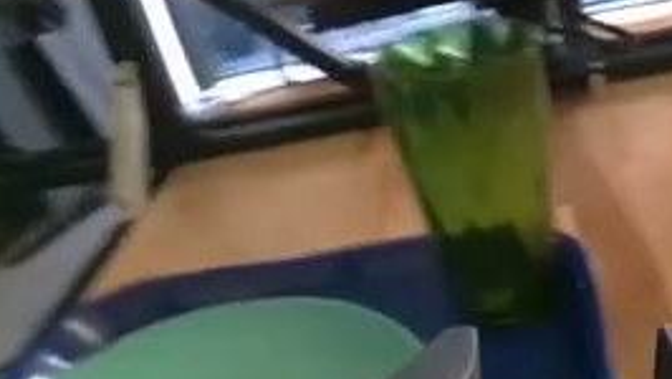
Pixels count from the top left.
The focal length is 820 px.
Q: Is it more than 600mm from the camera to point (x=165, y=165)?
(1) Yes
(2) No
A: 1
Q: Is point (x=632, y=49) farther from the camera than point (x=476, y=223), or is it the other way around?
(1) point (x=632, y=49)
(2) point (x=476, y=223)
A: 1
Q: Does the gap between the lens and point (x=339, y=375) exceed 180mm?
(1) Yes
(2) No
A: 1
